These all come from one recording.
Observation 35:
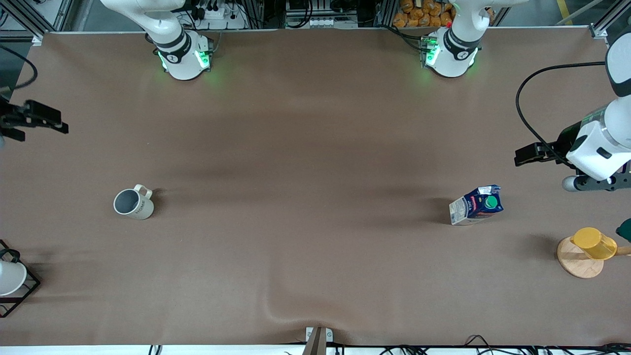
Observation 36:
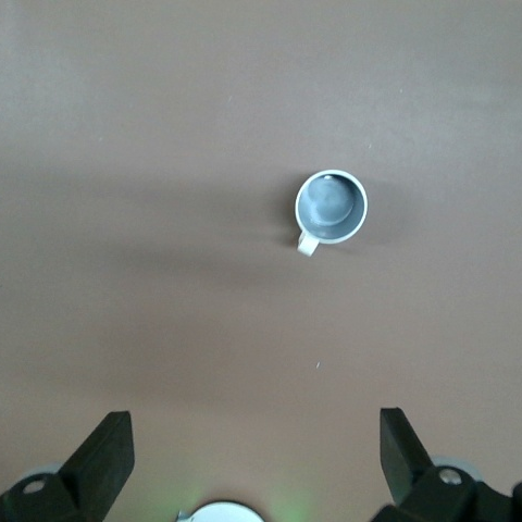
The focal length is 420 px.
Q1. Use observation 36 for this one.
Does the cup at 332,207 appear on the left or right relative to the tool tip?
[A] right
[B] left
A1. A

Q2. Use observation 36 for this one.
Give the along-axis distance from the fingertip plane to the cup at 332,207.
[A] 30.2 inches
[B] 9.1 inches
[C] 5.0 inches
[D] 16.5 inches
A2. D

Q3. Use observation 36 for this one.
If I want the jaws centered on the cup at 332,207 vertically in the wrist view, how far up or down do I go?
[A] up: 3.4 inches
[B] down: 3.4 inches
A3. A

